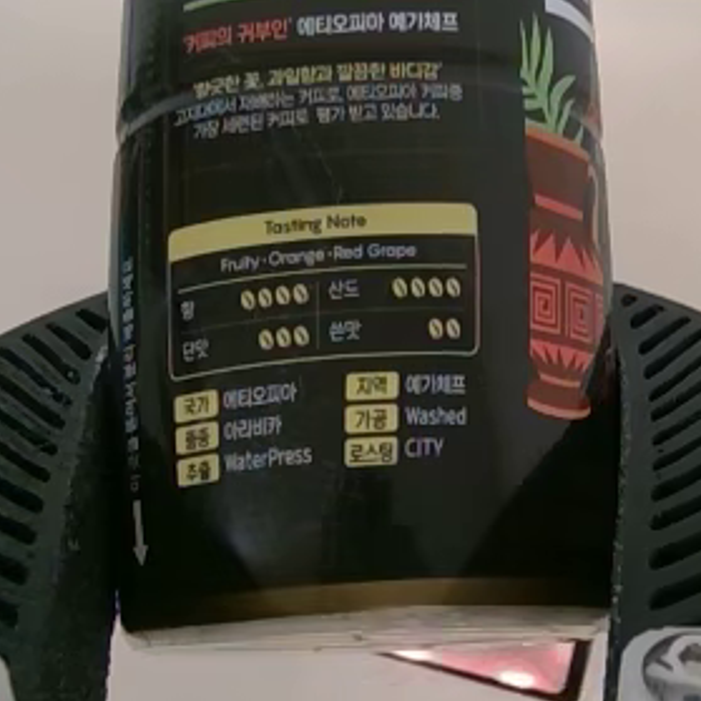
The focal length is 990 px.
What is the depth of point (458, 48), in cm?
10.3
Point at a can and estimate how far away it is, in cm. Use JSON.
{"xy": [360, 242], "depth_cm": 9.8}
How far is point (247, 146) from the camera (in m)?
0.100
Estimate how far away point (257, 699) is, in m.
0.209
